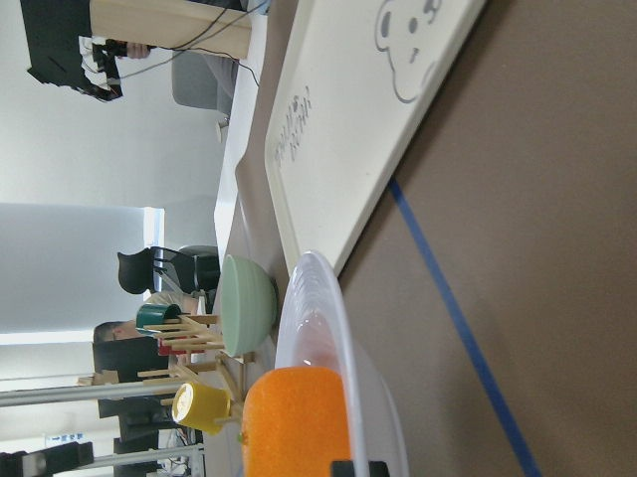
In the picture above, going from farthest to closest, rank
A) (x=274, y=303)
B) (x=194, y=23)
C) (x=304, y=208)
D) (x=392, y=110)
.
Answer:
(x=194, y=23) > (x=274, y=303) > (x=304, y=208) > (x=392, y=110)

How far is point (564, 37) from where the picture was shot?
0.665ft

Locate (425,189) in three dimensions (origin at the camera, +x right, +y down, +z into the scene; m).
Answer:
(0.071, -0.032, 0.304)

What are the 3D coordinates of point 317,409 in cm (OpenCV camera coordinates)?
(-0.1, 6.9, 18.3)

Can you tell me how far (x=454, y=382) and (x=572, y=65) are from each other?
0.582 feet

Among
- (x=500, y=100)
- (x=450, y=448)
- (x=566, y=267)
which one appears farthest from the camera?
(x=450, y=448)

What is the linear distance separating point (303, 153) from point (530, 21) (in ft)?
1.175

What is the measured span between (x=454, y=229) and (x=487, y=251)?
3.2cm

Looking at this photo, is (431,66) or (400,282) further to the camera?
(400,282)

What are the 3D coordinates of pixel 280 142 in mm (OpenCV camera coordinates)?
(-56, -136, 662)

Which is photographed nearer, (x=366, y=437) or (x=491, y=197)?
(x=366, y=437)

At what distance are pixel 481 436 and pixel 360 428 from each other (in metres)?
0.137

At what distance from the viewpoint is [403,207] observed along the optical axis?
0.330 meters

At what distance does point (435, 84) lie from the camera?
0.948 feet

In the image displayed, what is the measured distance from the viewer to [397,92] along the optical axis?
33.1cm

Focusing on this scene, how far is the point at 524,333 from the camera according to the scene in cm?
21.9

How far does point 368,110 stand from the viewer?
380mm

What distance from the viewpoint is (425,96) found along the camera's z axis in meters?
0.298

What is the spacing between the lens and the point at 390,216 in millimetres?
348

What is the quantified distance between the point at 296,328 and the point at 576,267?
0.155m

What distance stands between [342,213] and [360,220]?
0.042m

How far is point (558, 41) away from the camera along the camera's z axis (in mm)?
205

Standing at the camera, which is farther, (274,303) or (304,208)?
(274,303)
